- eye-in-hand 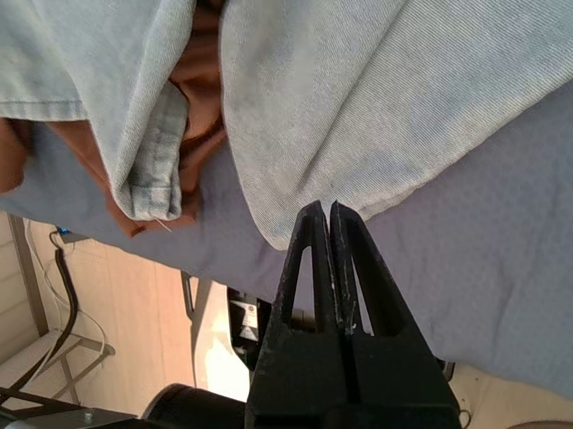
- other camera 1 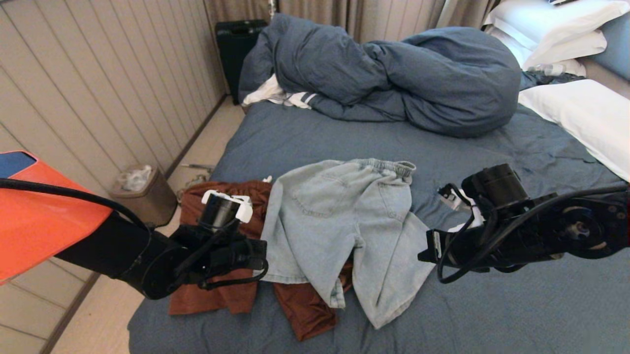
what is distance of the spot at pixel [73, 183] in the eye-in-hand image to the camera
roughly 39.5 cm

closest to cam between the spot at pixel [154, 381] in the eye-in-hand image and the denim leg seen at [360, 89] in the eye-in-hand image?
the denim leg seen at [360, 89] in the eye-in-hand image

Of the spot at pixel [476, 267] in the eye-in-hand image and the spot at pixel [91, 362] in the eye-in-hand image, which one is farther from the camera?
the spot at pixel [91, 362] in the eye-in-hand image

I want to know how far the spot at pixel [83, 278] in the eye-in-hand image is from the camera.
roughly 142.7 cm

